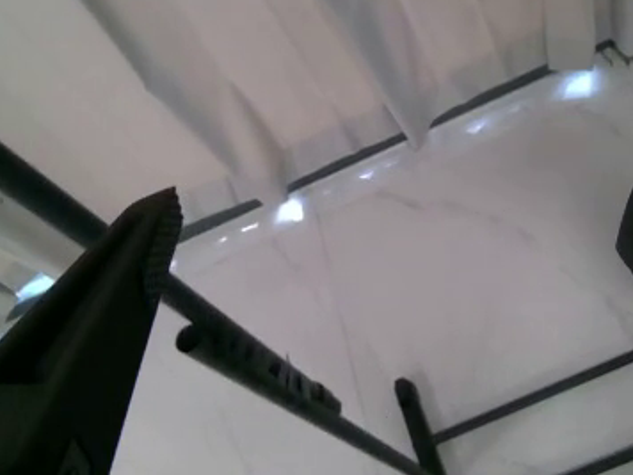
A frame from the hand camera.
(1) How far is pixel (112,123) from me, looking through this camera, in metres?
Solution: Approximately 1.272 m.
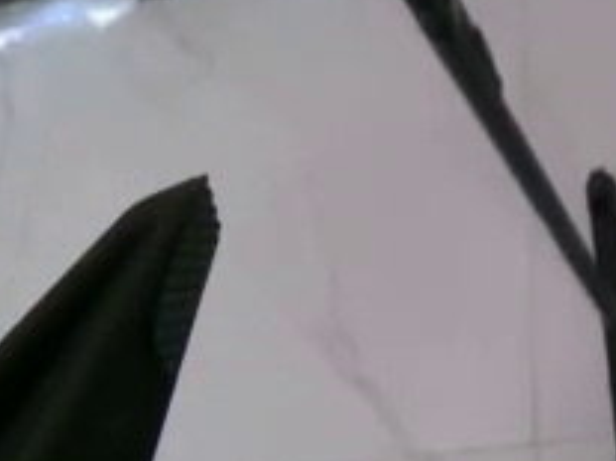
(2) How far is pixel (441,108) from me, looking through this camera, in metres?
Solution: Approximately 1.290 m.
